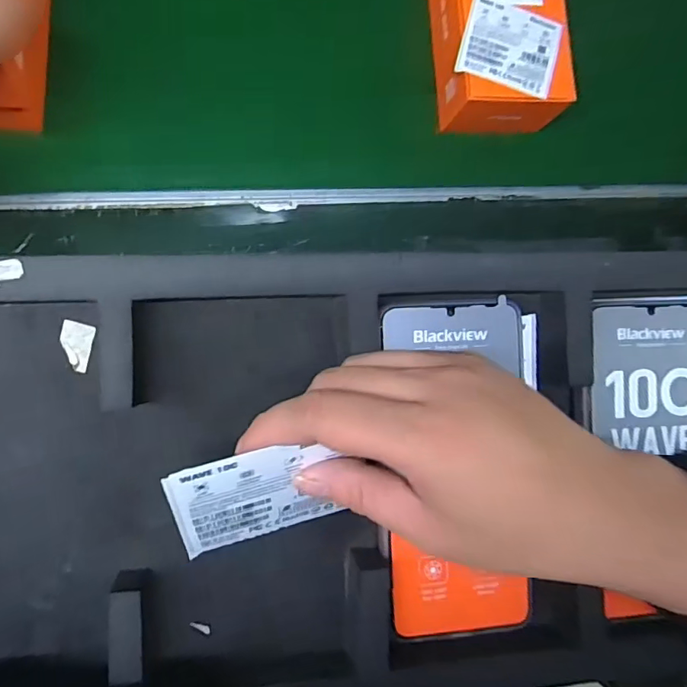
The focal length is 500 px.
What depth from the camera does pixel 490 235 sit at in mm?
488

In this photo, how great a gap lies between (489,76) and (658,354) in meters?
0.278

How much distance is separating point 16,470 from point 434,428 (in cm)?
19.8

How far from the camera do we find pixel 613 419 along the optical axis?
29.0 centimetres

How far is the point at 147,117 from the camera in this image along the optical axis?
27.38 inches

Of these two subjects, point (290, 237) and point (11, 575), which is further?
point (290, 237)

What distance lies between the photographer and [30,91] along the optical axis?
361 millimetres

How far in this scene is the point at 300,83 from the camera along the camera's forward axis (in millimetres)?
661

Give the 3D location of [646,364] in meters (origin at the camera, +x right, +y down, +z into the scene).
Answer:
(0.161, 0.011, 0.293)

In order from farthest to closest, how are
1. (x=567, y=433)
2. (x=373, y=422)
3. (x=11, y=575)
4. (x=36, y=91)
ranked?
(x=36, y=91), (x=11, y=575), (x=567, y=433), (x=373, y=422)

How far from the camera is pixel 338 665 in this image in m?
0.263

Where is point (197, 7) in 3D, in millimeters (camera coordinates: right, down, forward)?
(-200, -456, 650)

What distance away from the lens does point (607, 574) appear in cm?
18.7

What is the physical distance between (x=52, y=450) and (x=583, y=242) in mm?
495

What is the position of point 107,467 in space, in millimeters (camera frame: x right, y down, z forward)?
(-117, 61, 235)

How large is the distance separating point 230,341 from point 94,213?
231mm

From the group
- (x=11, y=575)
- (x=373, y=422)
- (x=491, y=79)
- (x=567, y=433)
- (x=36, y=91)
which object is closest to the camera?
(x=373, y=422)

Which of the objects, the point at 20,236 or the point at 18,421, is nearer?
the point at 18,421

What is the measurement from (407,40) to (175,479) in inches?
23.16

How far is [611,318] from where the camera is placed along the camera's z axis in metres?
0.286

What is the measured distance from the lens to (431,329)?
10.43 inches

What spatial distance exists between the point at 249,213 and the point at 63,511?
279 mm

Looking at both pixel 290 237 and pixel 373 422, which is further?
pixel 290 237
